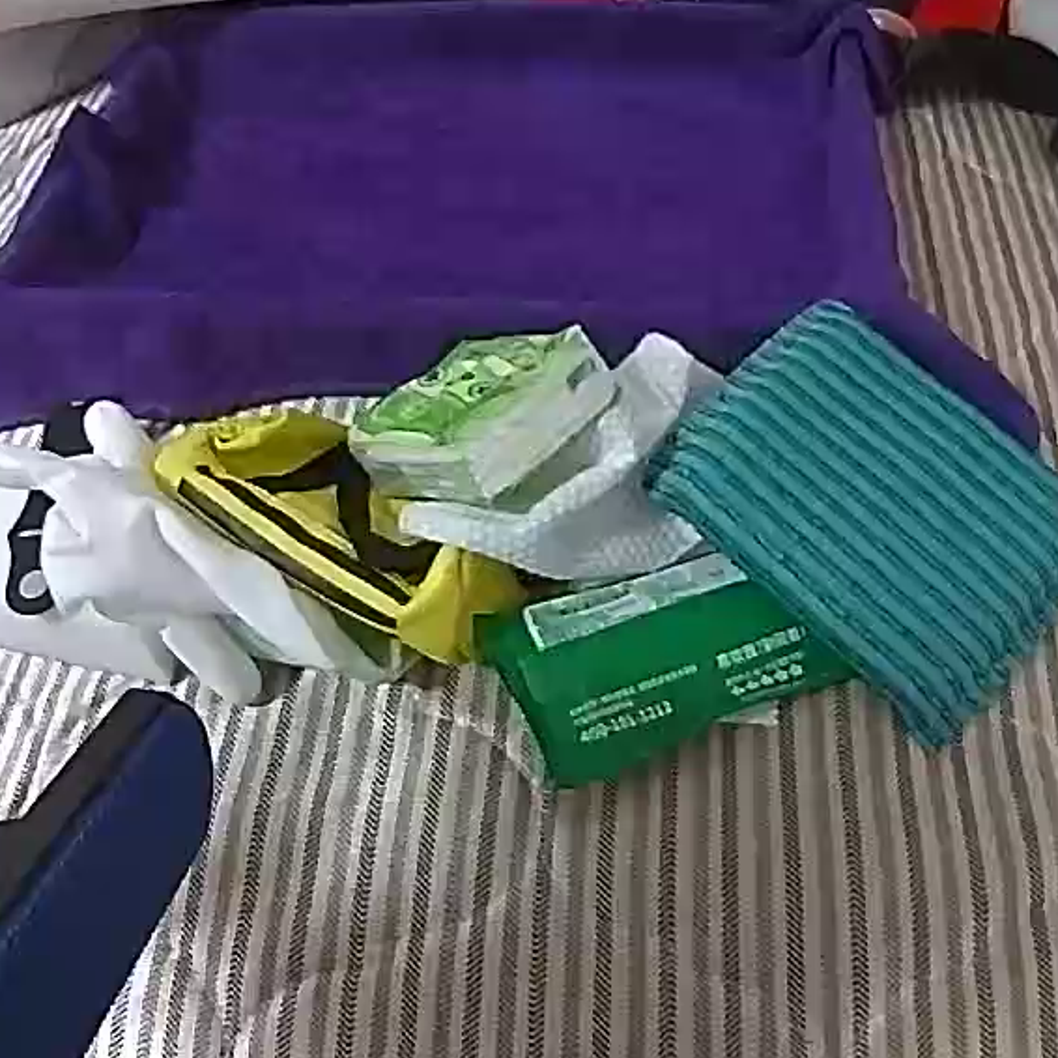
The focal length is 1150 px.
**Question:** Suppose a half-photo thumbnail must include the white glove. Which half, left or right, should it show?
**Answer:** left

**Question:** Seen from in front of a backlit sign showing this photo, does the white glove appear to the left or right of the light green tissue pack @ (x=490, y=410)?
**Answer:** left

